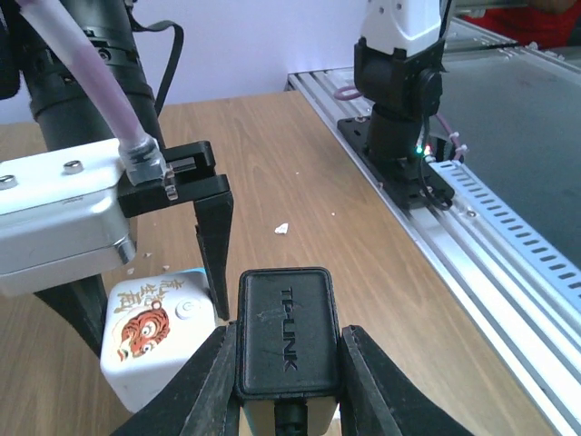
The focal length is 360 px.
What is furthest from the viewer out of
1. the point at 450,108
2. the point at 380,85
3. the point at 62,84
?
the point at 450,108

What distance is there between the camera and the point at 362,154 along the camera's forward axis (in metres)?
0.459

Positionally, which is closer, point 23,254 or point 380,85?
point 23,254

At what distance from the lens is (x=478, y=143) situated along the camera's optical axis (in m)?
0.494

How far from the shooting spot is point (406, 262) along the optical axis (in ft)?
1.101

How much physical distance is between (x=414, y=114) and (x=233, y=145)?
0.775 ft

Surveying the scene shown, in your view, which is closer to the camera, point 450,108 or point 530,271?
point 530,271

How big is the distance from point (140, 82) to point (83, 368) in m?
0.208

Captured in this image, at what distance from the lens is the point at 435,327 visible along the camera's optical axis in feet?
0.939

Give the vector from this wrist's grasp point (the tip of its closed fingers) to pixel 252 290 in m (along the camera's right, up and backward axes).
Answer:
(-0.011, 0.016, -0.001)

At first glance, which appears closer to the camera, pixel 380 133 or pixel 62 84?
pixel 62 84

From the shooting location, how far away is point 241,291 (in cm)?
9.7

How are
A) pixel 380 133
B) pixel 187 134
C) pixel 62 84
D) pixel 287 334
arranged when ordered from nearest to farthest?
pixel 287 334 → pixel 62 84 → pixel 380 133 → pixel 187 134

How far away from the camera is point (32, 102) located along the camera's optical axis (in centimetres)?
16.9

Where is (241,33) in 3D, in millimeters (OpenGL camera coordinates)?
(-81, 317, -596)

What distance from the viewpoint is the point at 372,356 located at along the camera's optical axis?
7.6 centimetres

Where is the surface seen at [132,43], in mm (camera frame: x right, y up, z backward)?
(-83, 95, -188)

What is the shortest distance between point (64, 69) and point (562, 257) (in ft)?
1.381

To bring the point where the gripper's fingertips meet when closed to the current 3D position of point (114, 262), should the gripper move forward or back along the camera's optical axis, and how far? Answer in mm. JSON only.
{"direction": "forward", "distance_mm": 23}

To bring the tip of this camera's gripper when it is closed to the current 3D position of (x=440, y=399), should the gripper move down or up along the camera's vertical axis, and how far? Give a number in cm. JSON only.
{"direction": "down", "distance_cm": 8.9}

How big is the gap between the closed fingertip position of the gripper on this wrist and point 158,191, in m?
0.067

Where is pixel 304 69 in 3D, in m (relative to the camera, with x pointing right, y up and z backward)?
(0.029, 0.289, -0.675)

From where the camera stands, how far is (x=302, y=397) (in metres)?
0.079

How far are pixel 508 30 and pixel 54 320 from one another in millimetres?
1476

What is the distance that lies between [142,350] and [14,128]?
0.518 meters

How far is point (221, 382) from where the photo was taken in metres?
0.074

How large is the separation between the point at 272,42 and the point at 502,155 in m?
0.416
